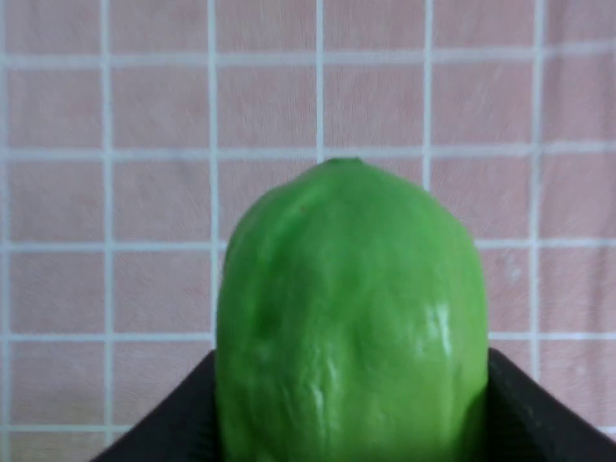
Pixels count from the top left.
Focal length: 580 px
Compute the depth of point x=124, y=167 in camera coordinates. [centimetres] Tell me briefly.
Along the camera's viewing axis, point x=124, y=167 is 24.8 centimetres out.
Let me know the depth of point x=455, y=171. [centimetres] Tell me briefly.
From the lens, point x=455, y=171 is about 23.9 centimetres away.
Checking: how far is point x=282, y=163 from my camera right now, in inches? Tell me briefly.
The z-distance from the camera to point x=282, y=163 is 9.6 inches.
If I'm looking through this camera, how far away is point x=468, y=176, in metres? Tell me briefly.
The z-distance from the camera to point x=468, y=176 is 0.238 metres.
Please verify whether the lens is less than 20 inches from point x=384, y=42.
yes
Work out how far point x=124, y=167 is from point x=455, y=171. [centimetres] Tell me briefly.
The distance of point x=124, y=167 from point x=455, y=171 is about 13.8 centimetres.
